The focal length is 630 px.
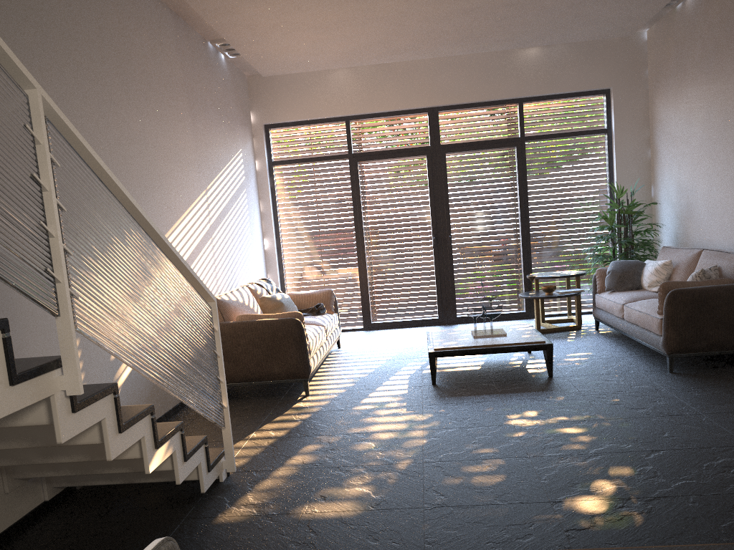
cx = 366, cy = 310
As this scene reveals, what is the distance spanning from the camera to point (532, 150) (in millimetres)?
8410

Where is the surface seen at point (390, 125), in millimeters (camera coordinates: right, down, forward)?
(313, -2474, 8517)

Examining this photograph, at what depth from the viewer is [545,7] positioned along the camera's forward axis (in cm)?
634

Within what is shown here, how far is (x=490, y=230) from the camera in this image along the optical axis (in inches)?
338

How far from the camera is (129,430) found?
2.58m

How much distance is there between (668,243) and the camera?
7.77 meters

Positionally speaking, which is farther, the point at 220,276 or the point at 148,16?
the point at 220,276

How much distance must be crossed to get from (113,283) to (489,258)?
6.78 m

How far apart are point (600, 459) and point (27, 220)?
3.00m

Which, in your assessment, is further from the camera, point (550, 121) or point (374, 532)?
point (550, 121)

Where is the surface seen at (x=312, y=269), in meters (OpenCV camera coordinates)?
(-0.76, -0.56, 8.86)

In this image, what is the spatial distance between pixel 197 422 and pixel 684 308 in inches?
156

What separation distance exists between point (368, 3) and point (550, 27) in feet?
7.81

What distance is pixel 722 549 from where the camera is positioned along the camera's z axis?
1.17 meters

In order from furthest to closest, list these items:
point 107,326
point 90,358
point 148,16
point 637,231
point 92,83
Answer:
point 637,231 > point 148,16 > point 92,83 > point 90,358 > point 107,326

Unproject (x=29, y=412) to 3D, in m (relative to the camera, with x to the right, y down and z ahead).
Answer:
(-1.15, 0.35, 2.16)

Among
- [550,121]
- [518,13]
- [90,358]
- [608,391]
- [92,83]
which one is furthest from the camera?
[550,121]

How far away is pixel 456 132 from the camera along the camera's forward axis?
27.8 ft

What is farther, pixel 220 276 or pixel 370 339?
pixel 370 339

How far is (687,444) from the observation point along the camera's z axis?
3.60m

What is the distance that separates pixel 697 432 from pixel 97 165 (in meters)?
3.53

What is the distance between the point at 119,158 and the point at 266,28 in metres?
2.47

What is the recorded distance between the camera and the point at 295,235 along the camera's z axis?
8.81m
